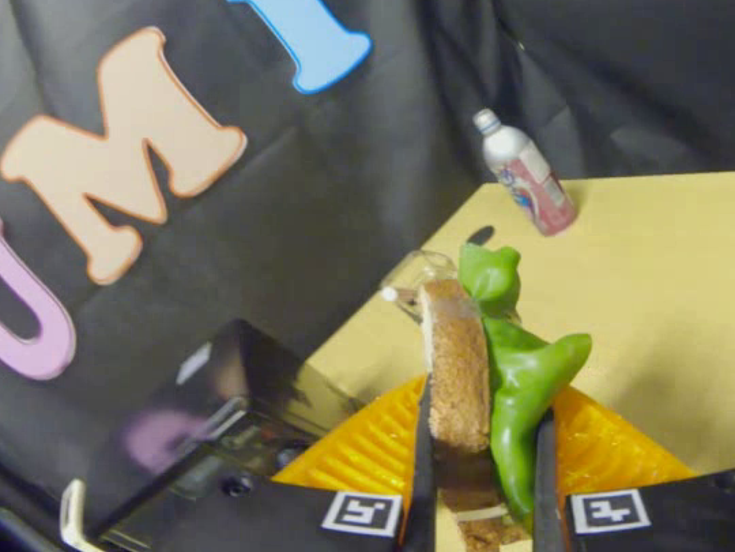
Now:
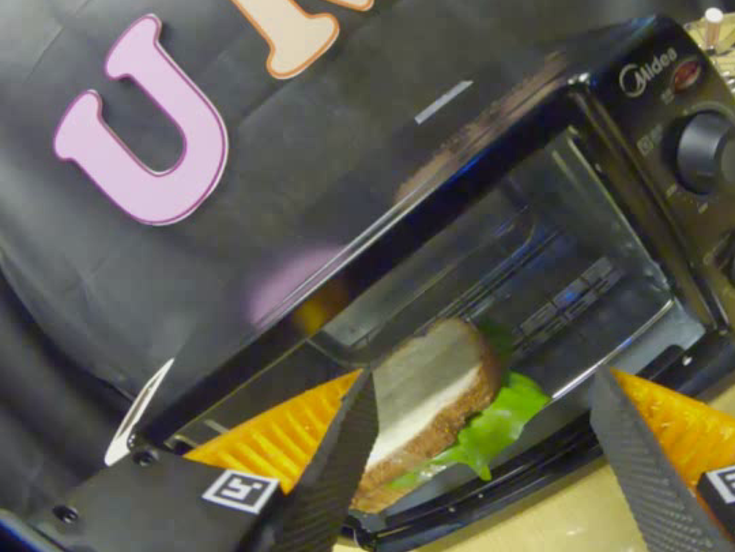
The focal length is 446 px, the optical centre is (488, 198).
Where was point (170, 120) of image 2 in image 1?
[25, 303]
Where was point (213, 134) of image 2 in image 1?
[59, 320]
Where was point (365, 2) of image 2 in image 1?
[159, 214]
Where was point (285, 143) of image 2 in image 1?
[117, 331]
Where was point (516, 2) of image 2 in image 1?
[290, 201]
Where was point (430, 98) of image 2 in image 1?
[223, 295]
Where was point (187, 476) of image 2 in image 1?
on the gripper
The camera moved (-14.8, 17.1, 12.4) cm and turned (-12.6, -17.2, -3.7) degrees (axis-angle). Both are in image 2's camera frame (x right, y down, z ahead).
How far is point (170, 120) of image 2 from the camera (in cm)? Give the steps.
Same point in image 1: (25, 303)
Lens distortion: too large to triangulate
Estimated depth: about 52.4 cm
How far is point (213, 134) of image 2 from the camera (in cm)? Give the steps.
Same point in image 1: (59, 320)
Lens distortion: too large to triangulate
Estimated depth: about 54.9 cm
